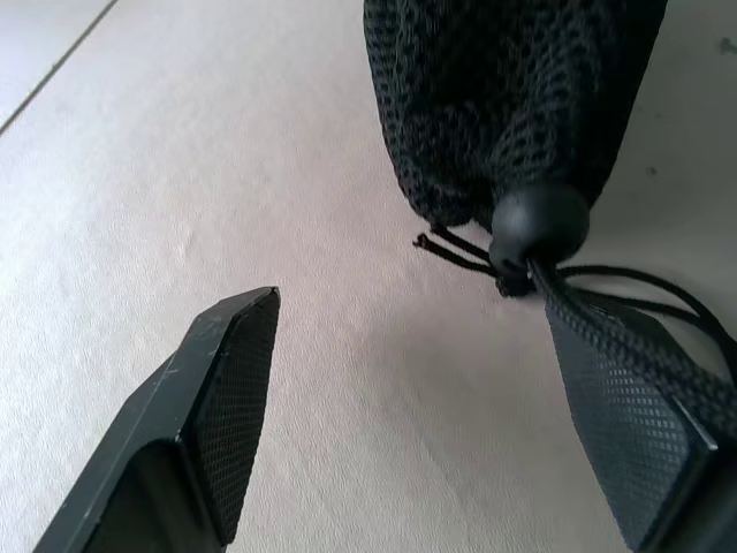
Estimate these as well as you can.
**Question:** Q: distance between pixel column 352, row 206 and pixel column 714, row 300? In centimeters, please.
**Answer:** 9.3 cm.

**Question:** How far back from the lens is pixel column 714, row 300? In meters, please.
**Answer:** 0.102 m.

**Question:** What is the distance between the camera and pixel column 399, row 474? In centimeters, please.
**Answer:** 10.2 cm.

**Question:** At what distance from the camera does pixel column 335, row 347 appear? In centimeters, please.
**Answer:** 11.8 cm.

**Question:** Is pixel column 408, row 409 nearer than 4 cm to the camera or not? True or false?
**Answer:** False.

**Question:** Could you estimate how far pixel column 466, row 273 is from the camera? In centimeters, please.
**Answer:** 11.9 cm.

